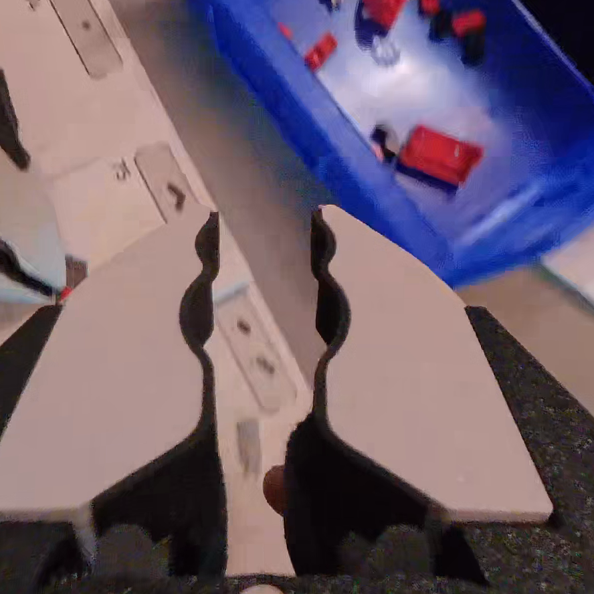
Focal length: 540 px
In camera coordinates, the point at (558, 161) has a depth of 26.0 centimeters.
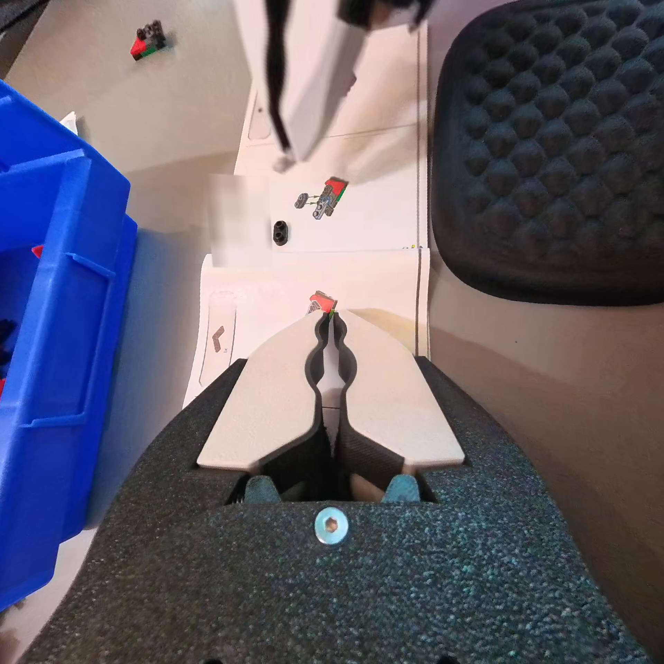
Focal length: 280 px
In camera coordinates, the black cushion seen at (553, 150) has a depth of 13.2 centimeters.
